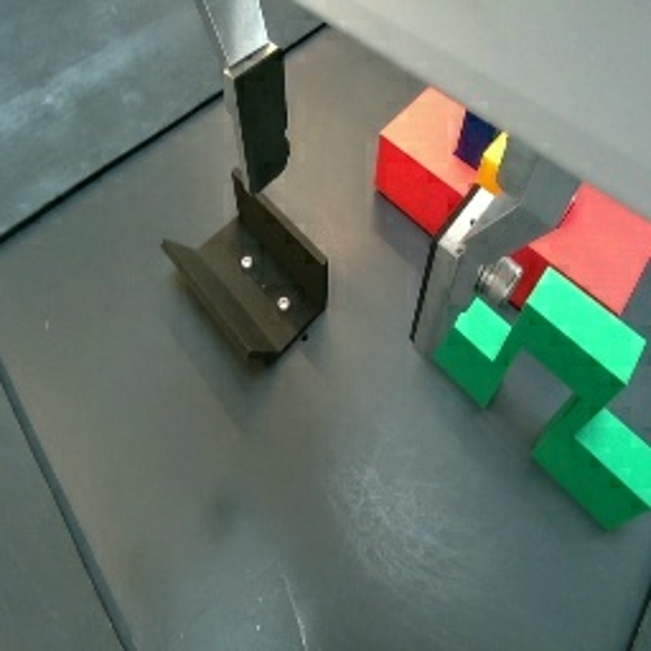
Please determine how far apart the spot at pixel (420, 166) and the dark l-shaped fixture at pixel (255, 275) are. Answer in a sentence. The real-world distance between the spot at pixel (420, 166) and the dark l-shaped fixture at pixel (255, 275) is approximately 16.9 centimetres.
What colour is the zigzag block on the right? The zigzag block is green.
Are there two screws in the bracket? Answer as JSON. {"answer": "yes"}
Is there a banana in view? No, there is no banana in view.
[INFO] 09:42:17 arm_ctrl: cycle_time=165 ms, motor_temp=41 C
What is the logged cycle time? 165 ms
